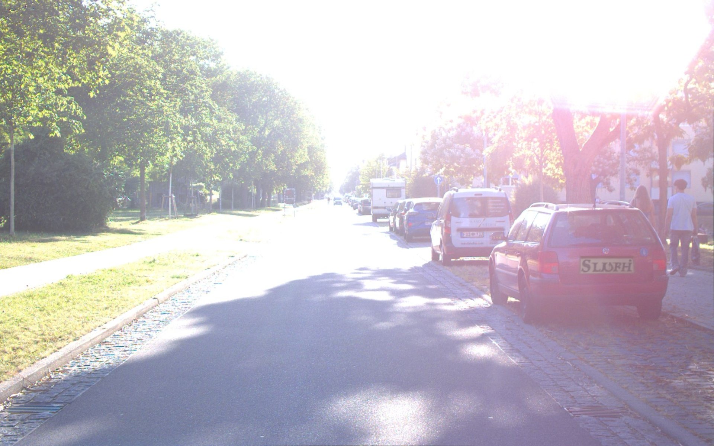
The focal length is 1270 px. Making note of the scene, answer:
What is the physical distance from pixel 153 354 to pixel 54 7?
11959 millimetres

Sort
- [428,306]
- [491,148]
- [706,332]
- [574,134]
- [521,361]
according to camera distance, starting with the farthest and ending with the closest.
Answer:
[491,148]
[574,134]
[428,306]
[706,332]
[521,361]

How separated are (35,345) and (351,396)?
168 inches

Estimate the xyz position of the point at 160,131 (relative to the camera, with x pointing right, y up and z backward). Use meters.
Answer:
(-6.86, 3.06, -45.00)

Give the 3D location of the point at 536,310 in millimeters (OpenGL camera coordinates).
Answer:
(2238, -1132, -15679)

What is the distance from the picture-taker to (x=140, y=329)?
15.4 m

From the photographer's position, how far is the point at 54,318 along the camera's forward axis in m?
15.3

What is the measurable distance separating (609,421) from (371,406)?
5.78 feet

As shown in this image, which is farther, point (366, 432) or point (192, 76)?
point (192, 76)

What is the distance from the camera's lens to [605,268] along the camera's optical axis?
15177 mm

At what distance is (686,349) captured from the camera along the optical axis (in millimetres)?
13306

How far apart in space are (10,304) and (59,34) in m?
8.42

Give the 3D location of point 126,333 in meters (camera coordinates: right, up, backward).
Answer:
(-2.66, -1.33, -14.87)

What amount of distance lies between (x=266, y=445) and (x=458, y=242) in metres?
21.3

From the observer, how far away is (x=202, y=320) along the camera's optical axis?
16.3 meters

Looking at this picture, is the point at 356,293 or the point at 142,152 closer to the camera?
the point at 356,293

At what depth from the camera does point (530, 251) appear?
16.1 metres

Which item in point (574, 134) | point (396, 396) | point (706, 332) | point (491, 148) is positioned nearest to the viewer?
point (396, 396)

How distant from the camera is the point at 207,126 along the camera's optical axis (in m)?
54.8

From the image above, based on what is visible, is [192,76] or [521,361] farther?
[192,76]

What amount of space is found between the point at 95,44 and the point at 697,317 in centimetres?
1275

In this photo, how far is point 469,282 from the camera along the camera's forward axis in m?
23.9

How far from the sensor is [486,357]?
1288 cm
